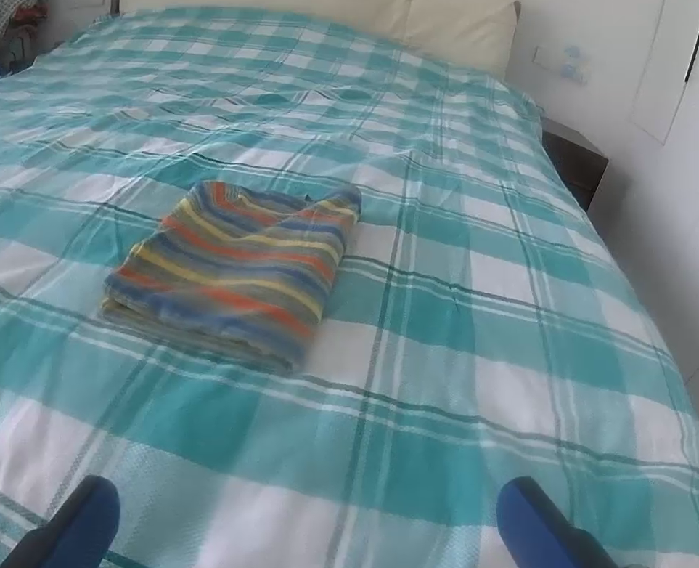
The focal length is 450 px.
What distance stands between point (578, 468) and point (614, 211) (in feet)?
5.90

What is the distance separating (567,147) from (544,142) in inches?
3.91

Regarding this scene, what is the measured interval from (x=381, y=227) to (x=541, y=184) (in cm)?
51.5

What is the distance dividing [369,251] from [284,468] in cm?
27.0

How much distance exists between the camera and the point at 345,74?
1297 millimetres

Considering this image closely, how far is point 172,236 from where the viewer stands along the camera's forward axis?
0.40m

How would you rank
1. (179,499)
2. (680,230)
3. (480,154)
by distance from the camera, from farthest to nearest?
(680,230), (480,154), (179,499)

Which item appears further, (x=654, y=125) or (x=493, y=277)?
(x=654, y=125)

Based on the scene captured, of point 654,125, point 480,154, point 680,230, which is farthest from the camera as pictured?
point 654,125

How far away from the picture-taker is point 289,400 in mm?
311

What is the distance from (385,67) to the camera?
1.36m

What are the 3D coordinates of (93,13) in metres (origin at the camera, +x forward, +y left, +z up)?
(1.662, 1.201, 1.419)

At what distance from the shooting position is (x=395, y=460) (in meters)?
0.29

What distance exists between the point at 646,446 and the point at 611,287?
0.842 feet

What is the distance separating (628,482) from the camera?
30.0cm

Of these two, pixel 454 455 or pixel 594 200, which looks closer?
pixel 454 455

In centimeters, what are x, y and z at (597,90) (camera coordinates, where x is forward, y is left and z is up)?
(165.8, -111.7, 90.4)

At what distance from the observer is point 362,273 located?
0.45 m

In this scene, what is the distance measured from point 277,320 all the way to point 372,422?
0.11 m

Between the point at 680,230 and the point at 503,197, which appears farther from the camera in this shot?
the point at 680,230

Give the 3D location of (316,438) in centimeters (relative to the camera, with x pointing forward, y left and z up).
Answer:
(29.0, 2.2, -10.4)

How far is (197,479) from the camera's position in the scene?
245mm

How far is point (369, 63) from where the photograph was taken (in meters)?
1.36
